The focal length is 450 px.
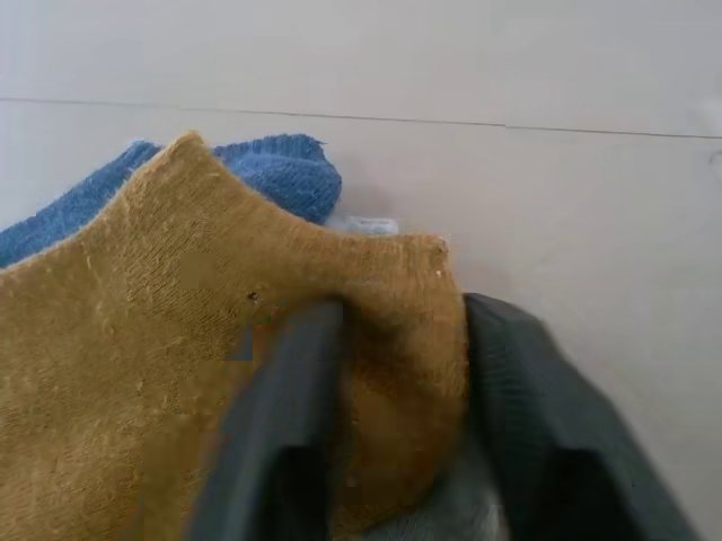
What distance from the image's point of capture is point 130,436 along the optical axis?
84mm

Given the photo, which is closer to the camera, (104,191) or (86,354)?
(86,354)

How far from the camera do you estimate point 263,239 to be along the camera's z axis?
0.296 feet

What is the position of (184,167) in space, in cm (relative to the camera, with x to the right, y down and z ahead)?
(-3.7, -2.2, 9.3)

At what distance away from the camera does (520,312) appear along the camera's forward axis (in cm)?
7.8

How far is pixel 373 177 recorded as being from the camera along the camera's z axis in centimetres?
15.7

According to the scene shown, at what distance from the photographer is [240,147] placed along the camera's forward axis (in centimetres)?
14.4

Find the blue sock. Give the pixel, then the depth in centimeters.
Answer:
(271,175), 12.2 centimeters

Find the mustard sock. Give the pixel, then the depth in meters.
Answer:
[170,372], 0.088 meters

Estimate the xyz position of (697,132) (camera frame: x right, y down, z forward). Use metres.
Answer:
(0.122, -0.051, 0.159)

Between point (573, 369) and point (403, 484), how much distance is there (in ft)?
0.122

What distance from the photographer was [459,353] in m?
0.081

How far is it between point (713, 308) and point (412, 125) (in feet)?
0.383

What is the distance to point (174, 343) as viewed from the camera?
0.089m

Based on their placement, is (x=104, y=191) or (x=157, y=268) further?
(x=104, y=191)

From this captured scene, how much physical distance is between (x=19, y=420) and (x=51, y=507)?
0.020 metres

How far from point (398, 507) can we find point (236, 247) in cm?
5.9

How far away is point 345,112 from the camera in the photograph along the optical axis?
0.614 ft
